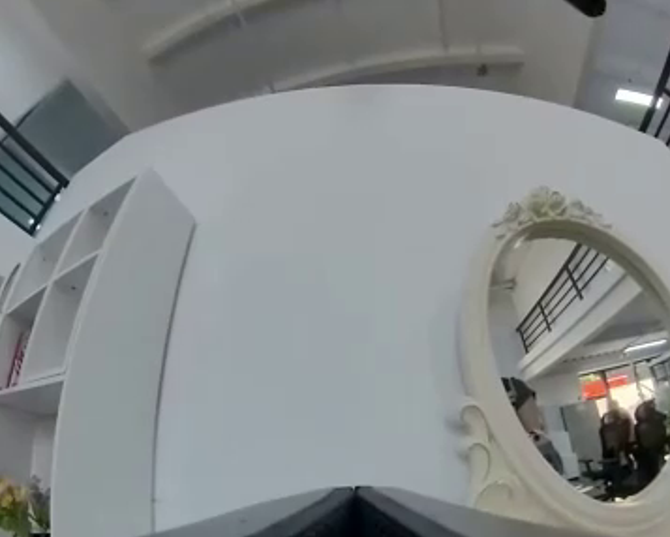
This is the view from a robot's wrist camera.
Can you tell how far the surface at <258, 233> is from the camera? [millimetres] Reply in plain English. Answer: Measured from the camera, the surface at <258, 233> is 848 millimetres away.
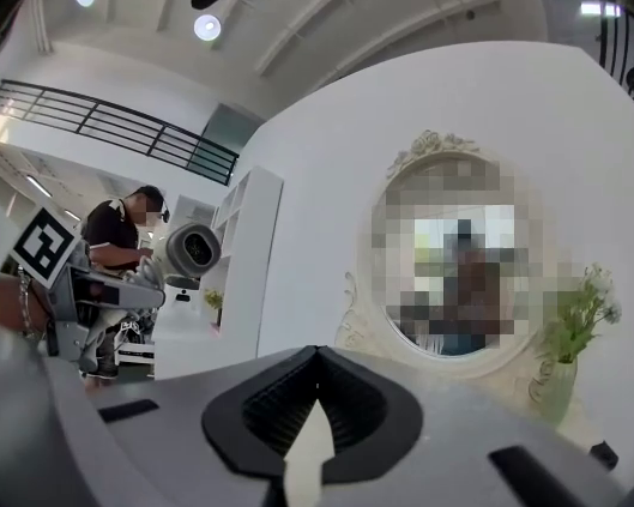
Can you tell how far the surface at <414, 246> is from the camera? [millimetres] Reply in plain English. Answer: Measured from the camera, the surface at <414, 246> is 515 millimetres away.
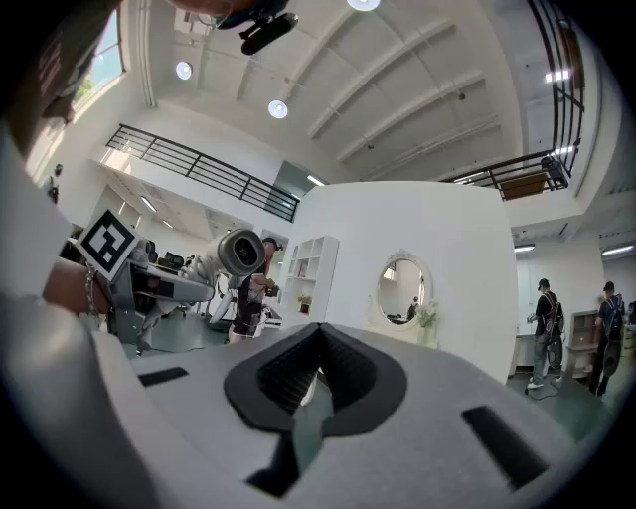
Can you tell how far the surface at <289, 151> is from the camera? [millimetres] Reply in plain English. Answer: Measured from the camera, the surface at <289, 151> is 4650 millimetres away.
